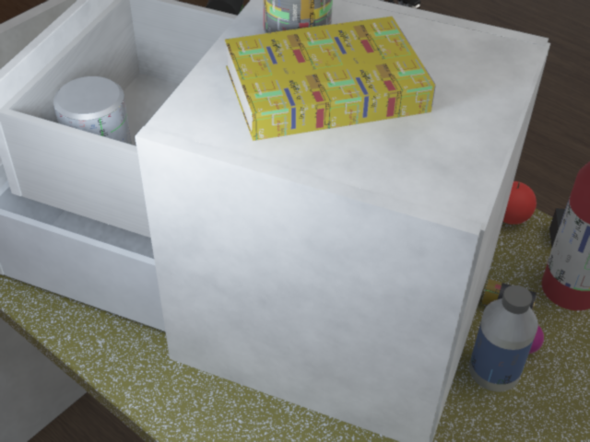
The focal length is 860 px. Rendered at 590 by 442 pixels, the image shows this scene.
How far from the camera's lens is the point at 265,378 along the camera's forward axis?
3.200 feet

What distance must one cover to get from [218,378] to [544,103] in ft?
6.448

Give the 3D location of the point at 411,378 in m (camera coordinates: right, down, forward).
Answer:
(0.118, 0.159, 0.866)

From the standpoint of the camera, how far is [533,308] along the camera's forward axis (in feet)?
3.575

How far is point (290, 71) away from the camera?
2.623ft

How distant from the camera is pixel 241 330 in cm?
92.7

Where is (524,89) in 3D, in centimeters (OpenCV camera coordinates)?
(22.4, -12.9, 83.9)

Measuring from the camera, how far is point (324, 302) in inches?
32.99

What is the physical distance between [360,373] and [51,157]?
1.294ft

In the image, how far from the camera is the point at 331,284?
2.675 ft

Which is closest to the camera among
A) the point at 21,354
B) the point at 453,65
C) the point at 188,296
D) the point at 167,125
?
the point at 167,125

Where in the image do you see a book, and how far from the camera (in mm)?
(327,77), 793 mm

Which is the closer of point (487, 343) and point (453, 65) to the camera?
point (453, 65)

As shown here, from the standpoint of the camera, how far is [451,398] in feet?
3.265

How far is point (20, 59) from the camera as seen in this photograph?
89.1cm

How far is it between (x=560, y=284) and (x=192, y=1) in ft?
7.508

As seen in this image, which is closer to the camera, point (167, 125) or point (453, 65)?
point (167, 125)

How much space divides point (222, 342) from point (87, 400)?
3.460ft
